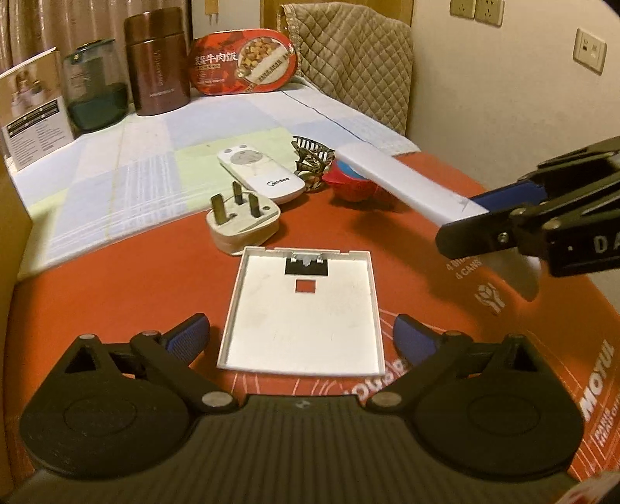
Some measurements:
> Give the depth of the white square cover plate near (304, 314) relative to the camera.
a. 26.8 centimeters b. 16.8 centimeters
b
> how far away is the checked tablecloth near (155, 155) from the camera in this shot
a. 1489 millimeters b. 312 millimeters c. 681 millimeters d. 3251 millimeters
b
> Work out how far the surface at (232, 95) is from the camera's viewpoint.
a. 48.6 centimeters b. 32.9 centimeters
a
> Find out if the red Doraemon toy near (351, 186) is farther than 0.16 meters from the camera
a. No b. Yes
b
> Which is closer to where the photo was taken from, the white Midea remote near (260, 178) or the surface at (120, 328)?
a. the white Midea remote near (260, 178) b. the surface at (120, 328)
b
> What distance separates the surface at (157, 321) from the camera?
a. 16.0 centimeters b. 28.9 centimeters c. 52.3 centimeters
a
